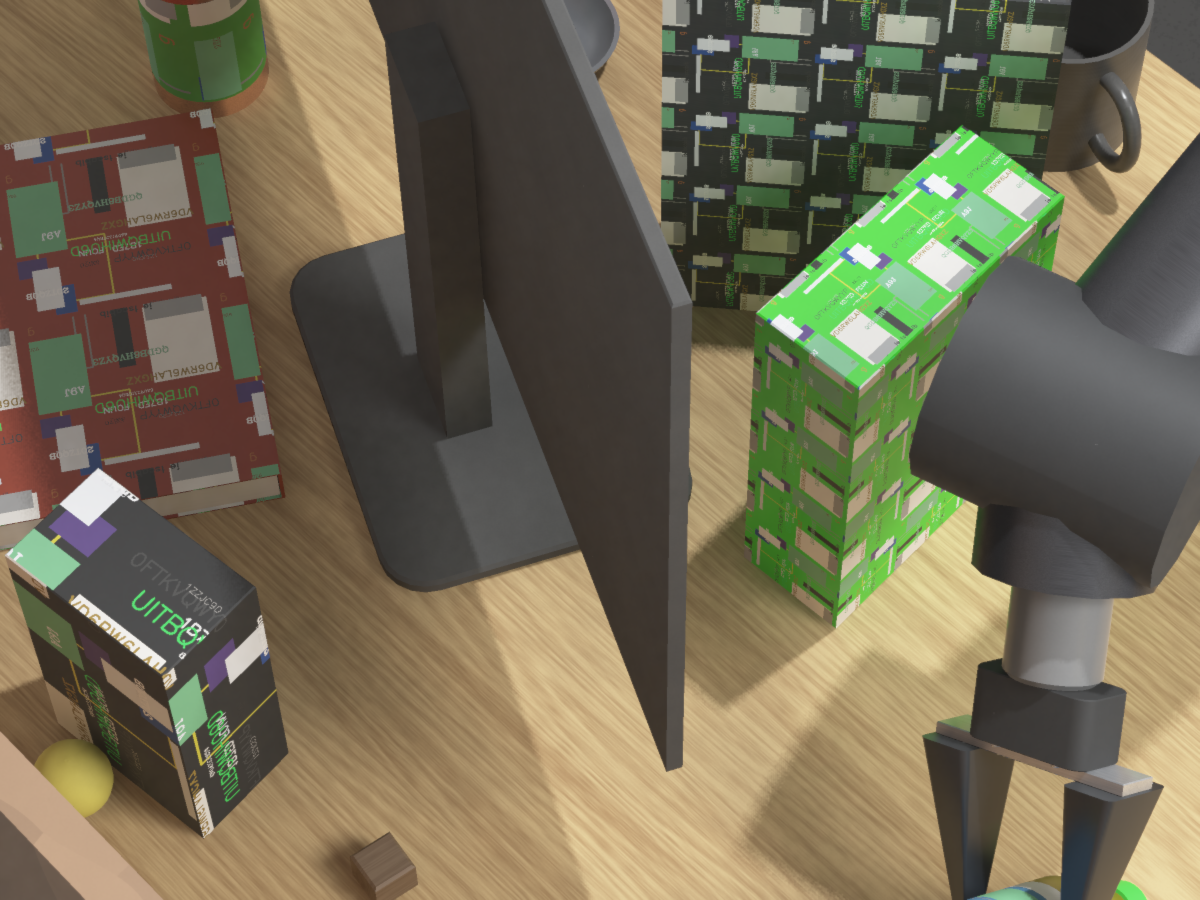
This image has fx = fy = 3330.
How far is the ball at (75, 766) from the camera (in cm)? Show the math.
Physical size ≈ 3.8 cm
Edge pixels: (53, 744), (107, 798)
Size in the image = √((107 - 53)² + (798 - 744)²) = 76 px
Depth = focal length × physical size / size in the image = 3330 × 3.8 / 76 = 166.5 cm
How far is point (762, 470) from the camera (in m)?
1.645
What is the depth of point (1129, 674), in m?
1.689
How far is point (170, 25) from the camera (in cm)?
182.1
